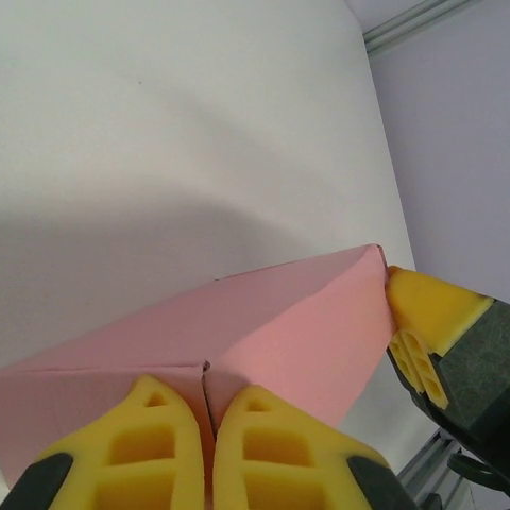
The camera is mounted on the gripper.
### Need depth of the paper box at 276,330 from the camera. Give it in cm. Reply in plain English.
10.6 cm, roughly.

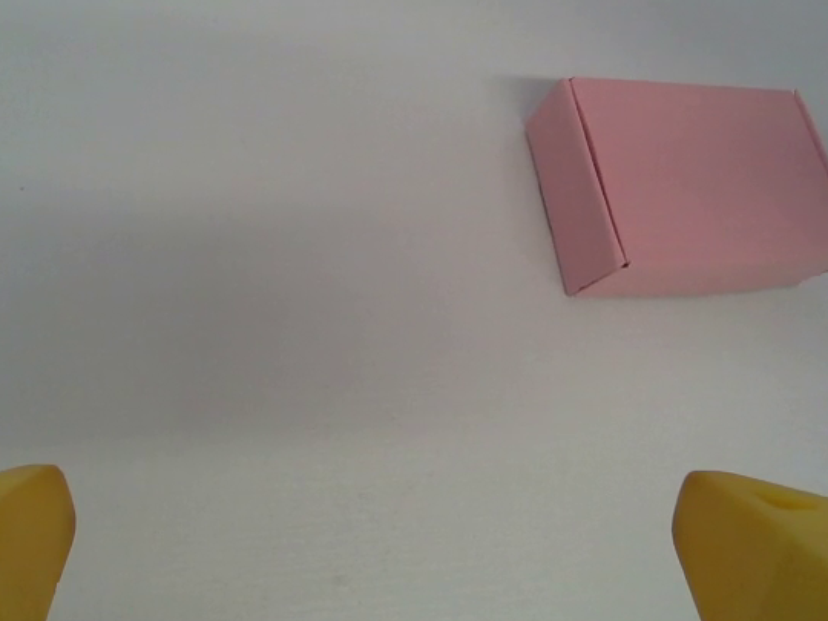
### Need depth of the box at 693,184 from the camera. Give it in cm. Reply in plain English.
28.6 cm, roughly.

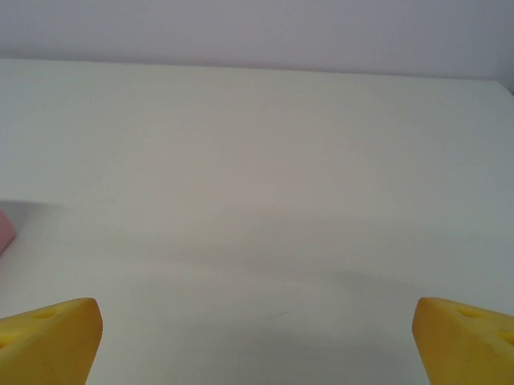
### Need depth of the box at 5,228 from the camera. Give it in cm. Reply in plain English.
22.1 cm, roughly.

